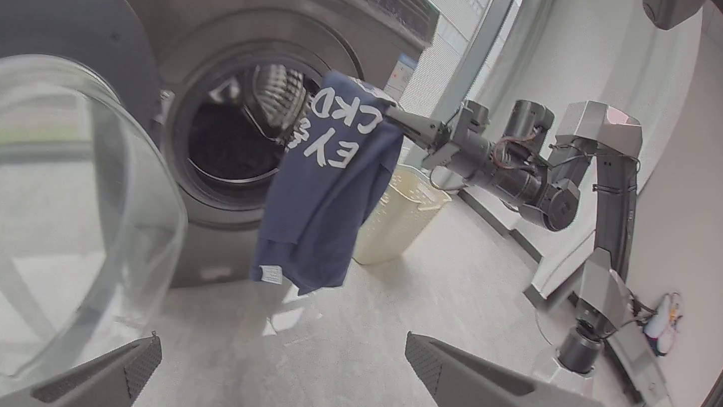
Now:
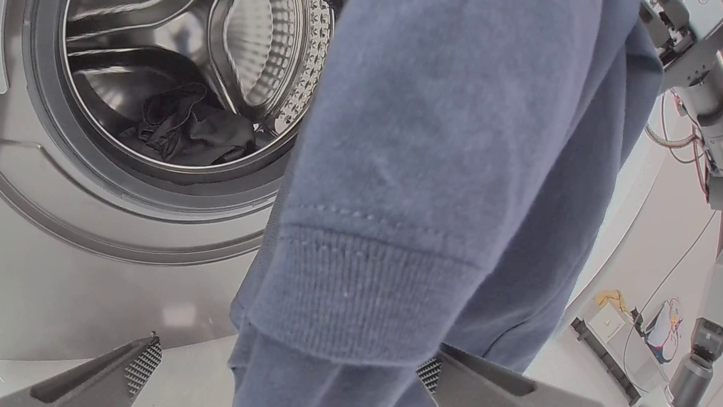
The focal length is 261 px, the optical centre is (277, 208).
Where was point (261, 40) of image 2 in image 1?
[278, 85]
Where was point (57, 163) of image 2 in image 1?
[186, 190]
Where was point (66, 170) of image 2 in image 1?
[189, 192]
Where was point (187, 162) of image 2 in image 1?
[234, 177]
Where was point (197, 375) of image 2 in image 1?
[241, 299]
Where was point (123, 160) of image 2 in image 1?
[208, 182]
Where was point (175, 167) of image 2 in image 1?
[232, 182]
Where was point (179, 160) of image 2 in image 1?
[230, 176]
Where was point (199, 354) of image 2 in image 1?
[242, 287]
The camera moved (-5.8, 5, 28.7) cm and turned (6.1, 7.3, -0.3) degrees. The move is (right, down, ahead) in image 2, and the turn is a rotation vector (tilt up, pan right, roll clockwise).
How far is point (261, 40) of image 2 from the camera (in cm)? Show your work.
Match in image 1: (278, 85)
Lens distortion: too large to triangulate
Depth by eye ~ 46.5 cm
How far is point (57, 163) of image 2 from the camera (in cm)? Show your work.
Match in image 1: (186, 190)
Lens distortion: too large to triangulate
Depth by eye ~ 16.9 cm
